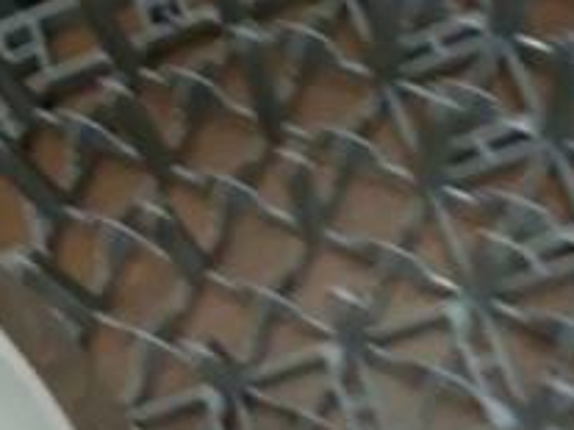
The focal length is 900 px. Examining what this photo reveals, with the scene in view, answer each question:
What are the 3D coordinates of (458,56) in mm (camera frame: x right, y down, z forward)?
(72, -67, 412)

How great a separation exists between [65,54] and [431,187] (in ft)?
0.619

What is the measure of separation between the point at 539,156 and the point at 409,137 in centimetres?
5.3

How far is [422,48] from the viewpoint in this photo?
0.416 m

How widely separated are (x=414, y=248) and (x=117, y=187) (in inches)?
5.31

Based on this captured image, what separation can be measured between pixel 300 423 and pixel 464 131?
0.469ft

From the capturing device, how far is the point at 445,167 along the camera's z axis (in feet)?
1.296

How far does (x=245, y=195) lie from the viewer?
0.398 meters

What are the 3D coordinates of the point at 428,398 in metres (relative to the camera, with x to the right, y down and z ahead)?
(0.055, 0.073, 0.362)

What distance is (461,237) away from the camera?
38.6 centimetres

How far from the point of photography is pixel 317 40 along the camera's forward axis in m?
0.416

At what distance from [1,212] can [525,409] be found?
246 mm

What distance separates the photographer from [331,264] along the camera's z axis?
389mm

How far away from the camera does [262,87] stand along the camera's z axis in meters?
0.408

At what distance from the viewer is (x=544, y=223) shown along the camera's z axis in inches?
15.01

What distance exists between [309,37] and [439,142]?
76 millimetres

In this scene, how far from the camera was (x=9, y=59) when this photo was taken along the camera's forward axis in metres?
0.427

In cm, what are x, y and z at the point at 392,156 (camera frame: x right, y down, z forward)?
(4.4, -2.4, 40.2)
